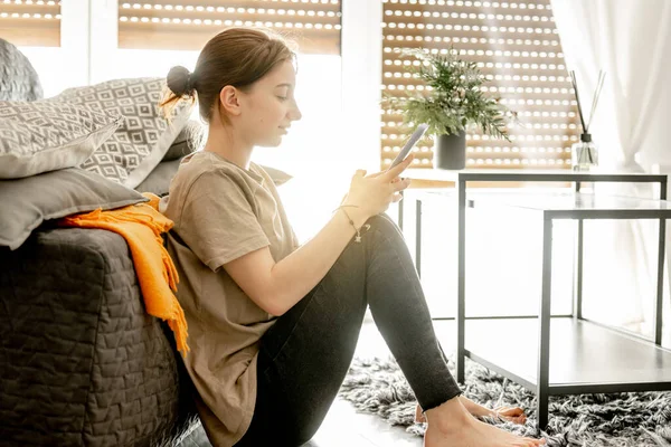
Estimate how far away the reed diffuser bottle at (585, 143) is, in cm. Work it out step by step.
Opposite edges: (574, 71), (574, 169)
True size ≈ 25.1 cm
Size in pixels = 169 - 71 = 98 px
Focal length ≈ 1490 px
Depth = focal length * true size / size in pixels = 1490 * 25.1 / 98 = 381.6 cm
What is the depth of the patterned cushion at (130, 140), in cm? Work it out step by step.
Opposite edges: (66, 103), (187, 103)
True size ≈ 25.7 cm
Size in pixels = 187 - 66 = 121 px
Depth = focal length * true size / size in pixels = 1490 * 25.7 / 121 = 316.5 cm
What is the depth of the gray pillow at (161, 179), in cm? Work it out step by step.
Opposite edges: (180, 158), (148, 192)
True size ≈ 9.9 cm
Size in pixels = sqrt((180 - 148)^2 + (192 - 158)^2) = 47 px
Depth = focal length * true size / size in pixels = 1490 * 9.9 / 47 = 313.9 cm
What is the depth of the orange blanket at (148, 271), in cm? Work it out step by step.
Opposite edges: (64, 217), (188, 351)
True size ≈ 30.4 cm
Size in pixels = sqrt((188 - 64)^2 + (351 - 217)^2) = 183 px
Depth = focal length * true size / size in pixels = 1490 * 30.4 / 183 = 247.5 cm
